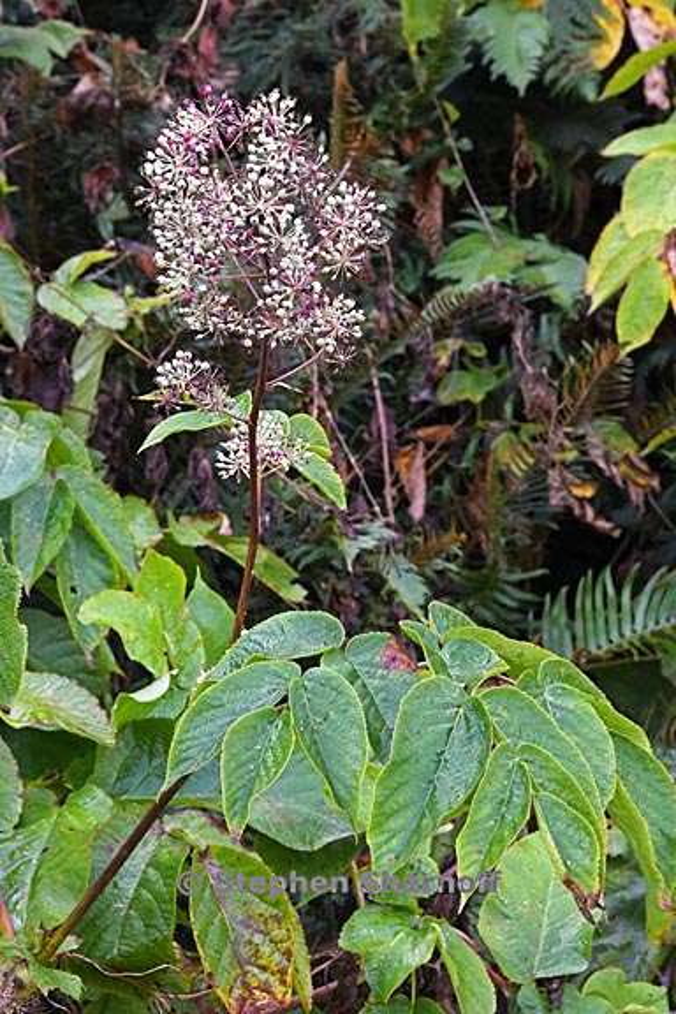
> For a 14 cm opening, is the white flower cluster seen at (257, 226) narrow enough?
nope
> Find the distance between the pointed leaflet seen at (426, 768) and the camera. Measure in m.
1.666 m
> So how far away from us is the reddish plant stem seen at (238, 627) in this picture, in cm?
187.8 cm
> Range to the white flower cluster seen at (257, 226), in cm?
175.8 cm
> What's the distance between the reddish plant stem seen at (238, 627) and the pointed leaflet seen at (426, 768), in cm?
28.2 cm
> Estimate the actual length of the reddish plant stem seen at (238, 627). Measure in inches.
24.2 in
